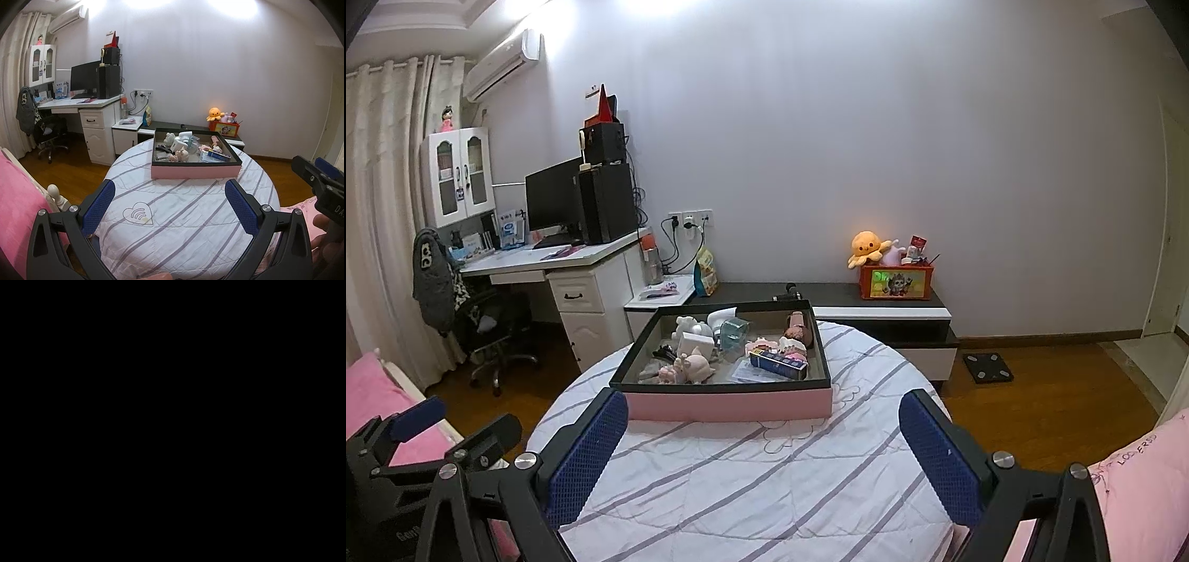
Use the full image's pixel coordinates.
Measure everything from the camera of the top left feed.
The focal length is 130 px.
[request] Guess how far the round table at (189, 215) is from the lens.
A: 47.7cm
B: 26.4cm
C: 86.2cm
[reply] B
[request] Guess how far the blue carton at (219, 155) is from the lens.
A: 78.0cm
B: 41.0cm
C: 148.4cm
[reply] B
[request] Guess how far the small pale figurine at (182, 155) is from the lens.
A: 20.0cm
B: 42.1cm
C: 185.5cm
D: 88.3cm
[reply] B
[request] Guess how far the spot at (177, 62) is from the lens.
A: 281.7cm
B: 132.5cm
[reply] B
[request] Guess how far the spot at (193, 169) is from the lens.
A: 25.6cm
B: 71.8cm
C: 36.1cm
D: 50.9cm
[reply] C
